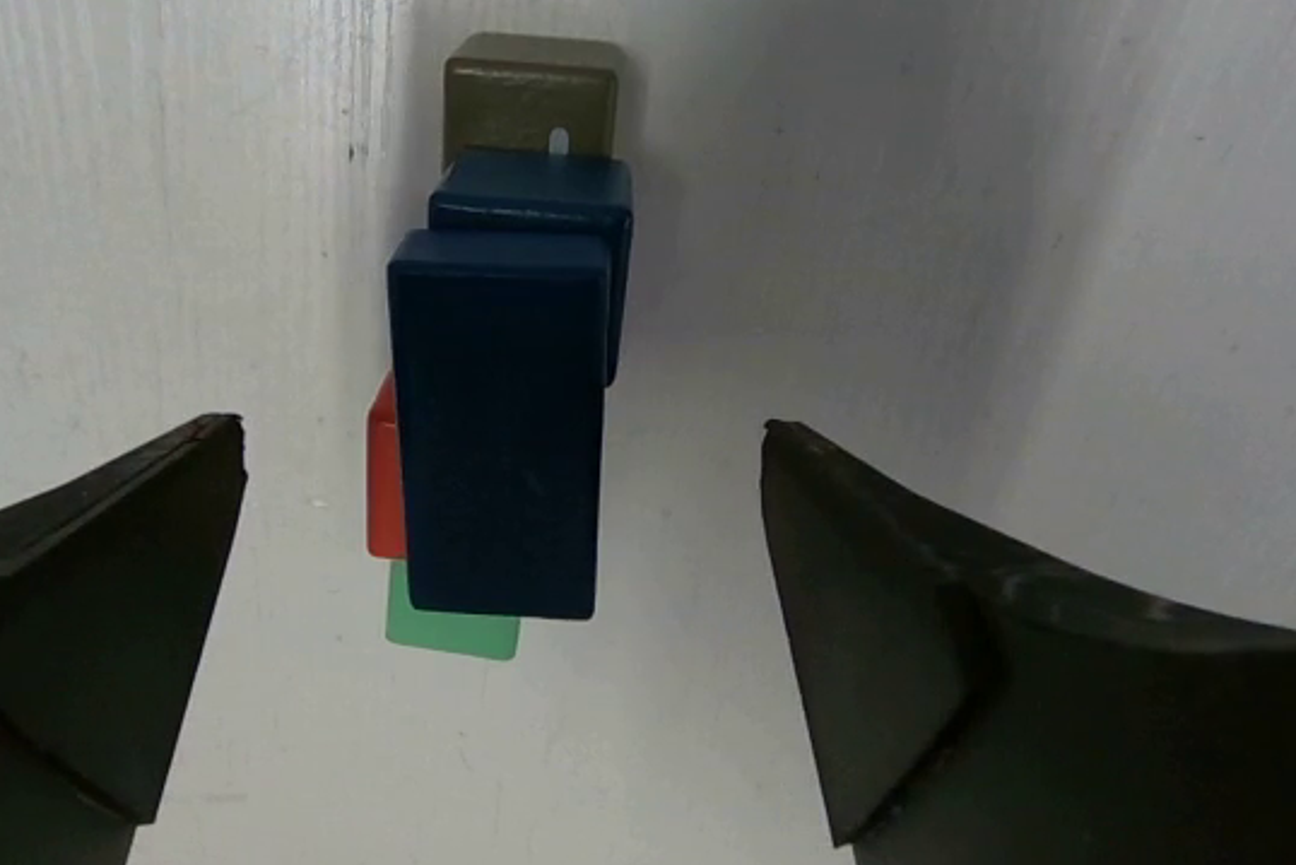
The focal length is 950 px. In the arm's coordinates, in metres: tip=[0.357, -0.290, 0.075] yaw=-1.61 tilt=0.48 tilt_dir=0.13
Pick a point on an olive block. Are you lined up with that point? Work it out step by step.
Olive block: at (538, 99)
Spot straight below the gripper: (497, 440)
Offset right in the image ≈ 0.004 m
Offset up in the image ≈ 0.047 m
Image right, in the arm's axes = (cos(yaw), sin(yaw)) = (cos(-1.61), sin(-1.61)) = (-0.039, -0.999)
Image up, in the arm's axes = (-sin(yaw), cos(yaw)) = (0.999, -0.039)
Move = offset right × image right + offset up × image up = 0.004 × (-0.039, -0.999) + 0.047 × (0.999, -0.039) = (0.047, -0.006) m
Target = tip + move = (0.357, -0.290) + (0.047, -0.006) = (0.404, -0.296) m
Distance to move = √(0.047² + (-0.006)²) = 0.047 m
Lined up (within 0.02 m)? 0.047 ≥ 0.02, so no
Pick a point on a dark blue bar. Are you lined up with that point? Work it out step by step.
Dark blue bar: at (497, 422)
Spot straight below the gripper: (497, 440)
Offset right in the image ≈ 0.002 m
Offset up in the image ≈ 0.010 m
Image right, in the arm's axes = (cos(yaw), sin(yaw)) = (cos(-1.61), sin(-1.61)) = (-0.039, -0.999)
Image up, in the arm's axes = (-sin(yaw), cos(yaw)) = (0.999, -0.039)
Move = offset right × image right + offset up × image up = 0.002 × (-0.039, -0.999) + 0.010 × (0.999, -0.039) = (0.010, -0.002) m
Target = tip + move = (0.357, -0.290) + (0.010, -0.002) = (0.367, -0.292) m
Distance to move = √(0.010² + (-0.002)²) = 0.010 m
Lined up (within 0.02 m)? 0.010 < 0.02, so yes
